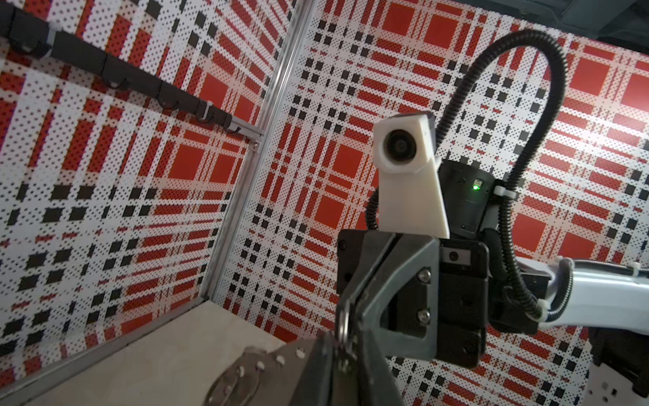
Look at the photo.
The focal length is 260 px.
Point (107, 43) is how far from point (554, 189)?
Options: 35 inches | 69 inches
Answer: 35 inches
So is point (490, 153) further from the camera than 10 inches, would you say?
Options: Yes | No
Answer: Yes
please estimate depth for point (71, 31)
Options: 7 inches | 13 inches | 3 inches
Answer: 13 inches
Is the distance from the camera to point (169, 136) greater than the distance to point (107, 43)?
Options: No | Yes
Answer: Yes
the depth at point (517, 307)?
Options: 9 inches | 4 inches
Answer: 9 inches
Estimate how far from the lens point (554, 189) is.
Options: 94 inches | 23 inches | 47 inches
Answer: 23 inches
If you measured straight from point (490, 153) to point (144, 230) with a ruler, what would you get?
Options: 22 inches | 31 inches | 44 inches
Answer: 31 inches
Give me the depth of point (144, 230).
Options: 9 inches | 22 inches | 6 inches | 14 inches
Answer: 22 inches
